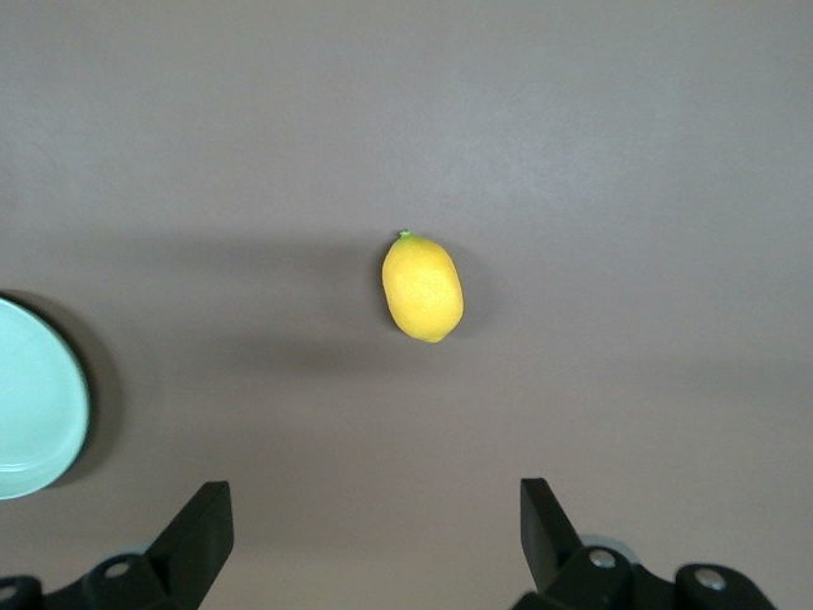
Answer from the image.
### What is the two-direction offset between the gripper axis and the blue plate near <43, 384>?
It's 319 millimetres to the left and 43 millimetres down in the gripper's frame.

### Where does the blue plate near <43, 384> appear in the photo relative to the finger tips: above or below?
The blue plate near <43, 384> appears above the finger tips in the photo.

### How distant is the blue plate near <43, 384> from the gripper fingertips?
426 millimetres in a straight line.

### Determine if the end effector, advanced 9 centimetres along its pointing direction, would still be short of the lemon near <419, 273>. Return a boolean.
True

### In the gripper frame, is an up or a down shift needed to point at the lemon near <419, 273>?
In the gripper's own frame, the vertical direction toward the lemon near <419, 273> is up.

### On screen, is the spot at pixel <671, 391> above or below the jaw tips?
In the picture, the spot at pixel <671, 391> is above the jaw tips.

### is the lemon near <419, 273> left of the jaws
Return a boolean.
False

